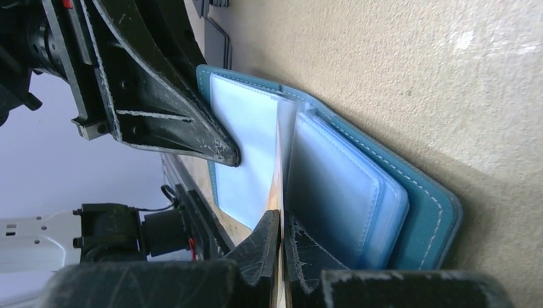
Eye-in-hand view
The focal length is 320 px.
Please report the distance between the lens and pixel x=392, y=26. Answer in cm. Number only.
9.5

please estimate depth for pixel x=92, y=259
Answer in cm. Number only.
38.8

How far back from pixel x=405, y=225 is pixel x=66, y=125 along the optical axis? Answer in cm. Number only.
53.3

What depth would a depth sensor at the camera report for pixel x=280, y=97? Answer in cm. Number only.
13.8

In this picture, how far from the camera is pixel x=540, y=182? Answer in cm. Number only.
6.4

